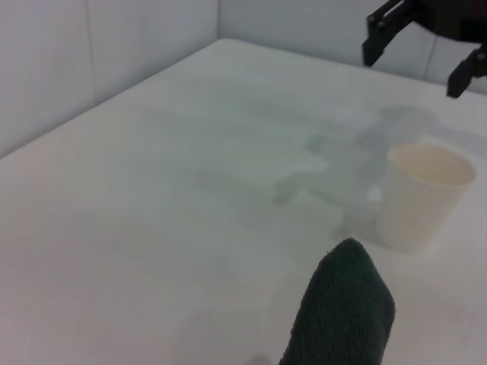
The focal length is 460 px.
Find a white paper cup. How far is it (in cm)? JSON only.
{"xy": [418, 195], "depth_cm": 38.7}
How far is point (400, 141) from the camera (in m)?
0.599
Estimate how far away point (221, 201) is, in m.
0.446
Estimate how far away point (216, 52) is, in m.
0.803
